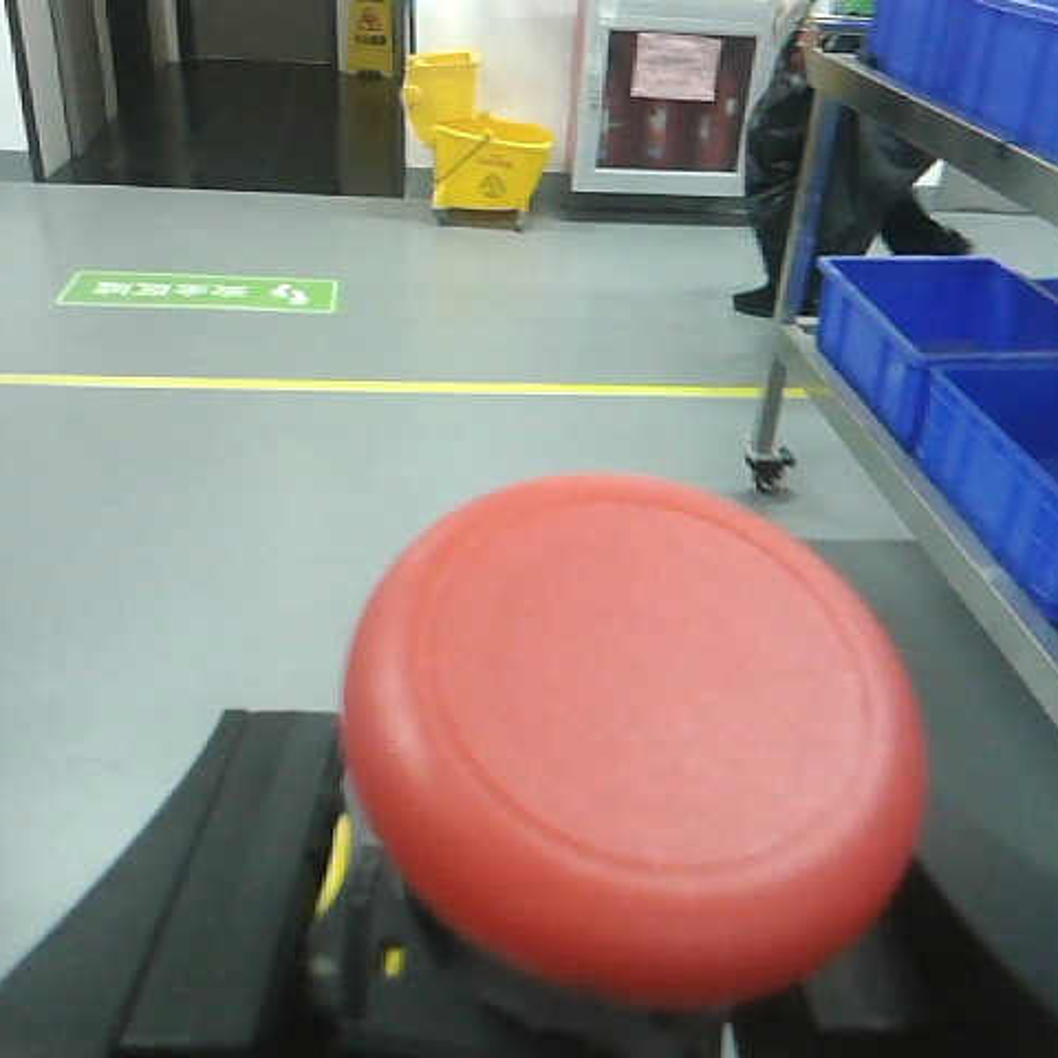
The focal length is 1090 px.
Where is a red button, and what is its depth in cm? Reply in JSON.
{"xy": [635, 748], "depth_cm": 7.8}
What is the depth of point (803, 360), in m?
1.99
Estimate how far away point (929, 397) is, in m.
1.62
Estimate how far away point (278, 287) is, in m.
3.23
